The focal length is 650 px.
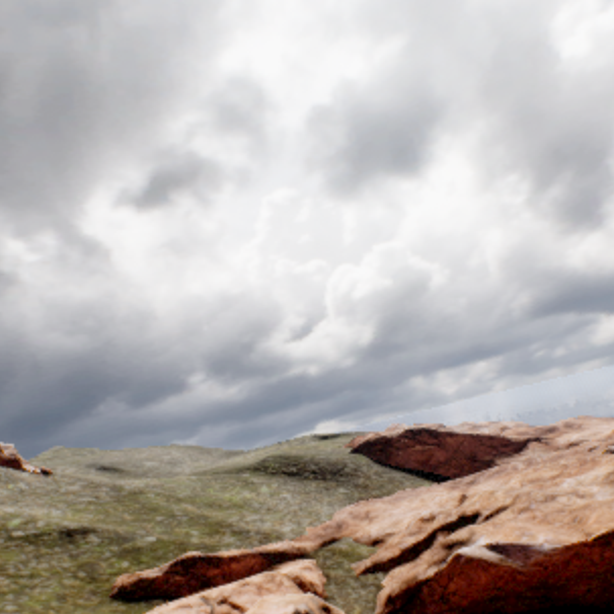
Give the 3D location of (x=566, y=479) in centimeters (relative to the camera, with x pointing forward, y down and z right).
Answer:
(6869, 1955, 2827)

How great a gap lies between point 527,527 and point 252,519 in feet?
101

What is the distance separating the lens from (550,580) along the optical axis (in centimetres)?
4465

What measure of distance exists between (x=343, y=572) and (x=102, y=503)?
106 feet

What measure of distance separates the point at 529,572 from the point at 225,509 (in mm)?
37686

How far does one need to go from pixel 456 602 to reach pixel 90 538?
3604cm

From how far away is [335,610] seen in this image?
3803 centimetres

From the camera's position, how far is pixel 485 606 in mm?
45073

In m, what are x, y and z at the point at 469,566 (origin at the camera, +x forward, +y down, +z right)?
(44.15, 19.08, 11.67)

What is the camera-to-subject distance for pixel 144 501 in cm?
7377

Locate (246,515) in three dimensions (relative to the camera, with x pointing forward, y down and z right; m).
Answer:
(69.37, 24.05, -6.83)

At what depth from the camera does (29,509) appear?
6772cm

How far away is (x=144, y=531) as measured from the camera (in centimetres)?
6328

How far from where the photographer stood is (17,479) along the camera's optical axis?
7557cm

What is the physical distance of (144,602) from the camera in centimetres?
4882

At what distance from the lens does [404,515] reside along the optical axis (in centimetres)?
6496
